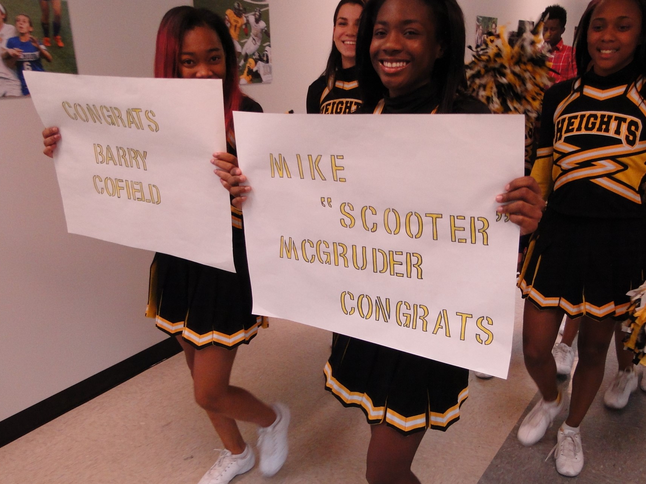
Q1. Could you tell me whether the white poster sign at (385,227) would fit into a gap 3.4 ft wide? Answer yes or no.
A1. yes

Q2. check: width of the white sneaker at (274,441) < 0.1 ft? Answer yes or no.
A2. no

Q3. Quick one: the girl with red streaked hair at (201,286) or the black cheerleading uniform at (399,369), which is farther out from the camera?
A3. The girl with red streaked hair is the more distant one.

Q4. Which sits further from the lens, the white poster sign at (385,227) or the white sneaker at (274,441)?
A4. I think the white sneaker.

